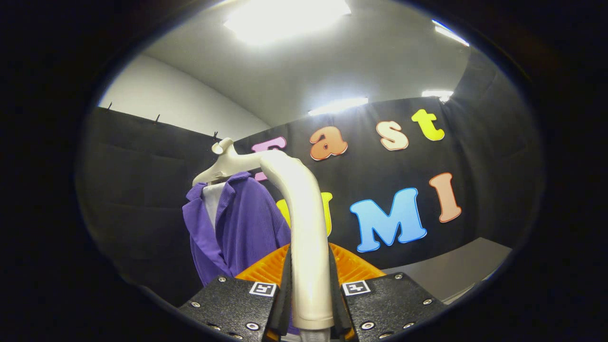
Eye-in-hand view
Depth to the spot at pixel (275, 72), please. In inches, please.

approximately 67.0 in

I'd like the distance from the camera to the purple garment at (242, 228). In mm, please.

approximately 290 mm

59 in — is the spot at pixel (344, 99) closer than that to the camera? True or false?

false

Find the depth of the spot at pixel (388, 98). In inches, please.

approximately 88.7 in

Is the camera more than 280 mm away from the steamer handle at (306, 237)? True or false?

false

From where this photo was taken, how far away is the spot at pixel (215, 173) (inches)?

approximately 15.6 in

